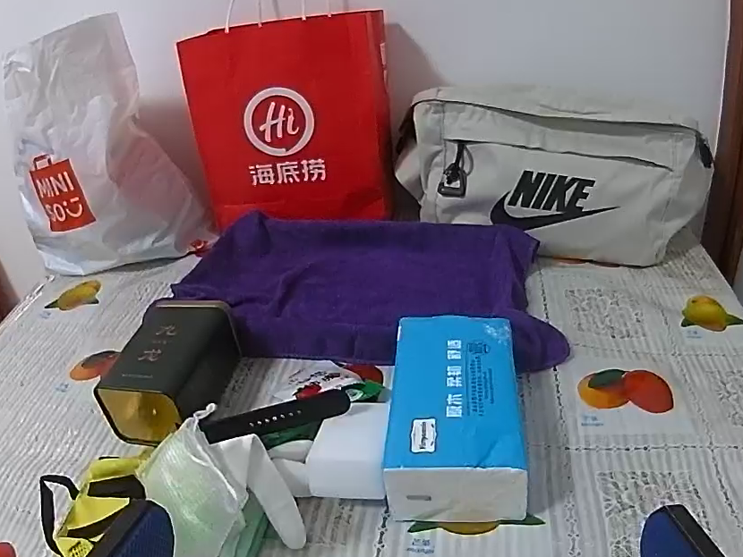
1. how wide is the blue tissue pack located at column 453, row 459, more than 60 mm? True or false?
true
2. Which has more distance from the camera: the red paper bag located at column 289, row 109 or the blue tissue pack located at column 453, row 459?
the red paper bag
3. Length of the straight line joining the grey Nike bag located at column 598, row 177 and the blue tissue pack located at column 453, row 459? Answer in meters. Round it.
0.40 m
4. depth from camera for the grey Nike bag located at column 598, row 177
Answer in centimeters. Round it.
56 cm
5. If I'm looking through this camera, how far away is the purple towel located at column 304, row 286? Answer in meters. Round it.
0.58 m
